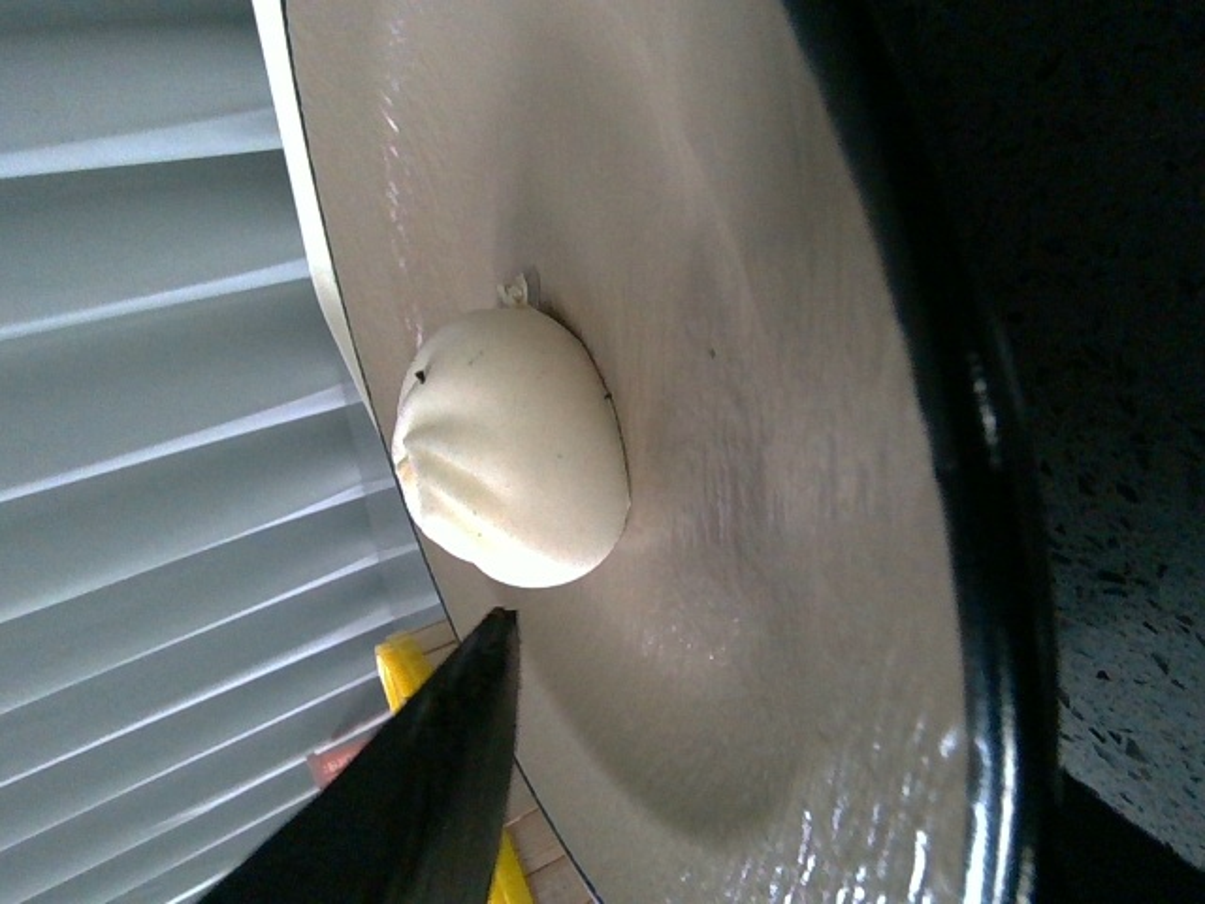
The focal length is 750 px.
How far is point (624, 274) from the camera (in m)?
0.12
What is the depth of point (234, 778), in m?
1.15
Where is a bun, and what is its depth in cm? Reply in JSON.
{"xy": [511, 445], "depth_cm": 13.0}
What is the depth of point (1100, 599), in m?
0.09
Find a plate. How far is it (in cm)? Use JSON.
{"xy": [754, 473], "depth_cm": 10.3}
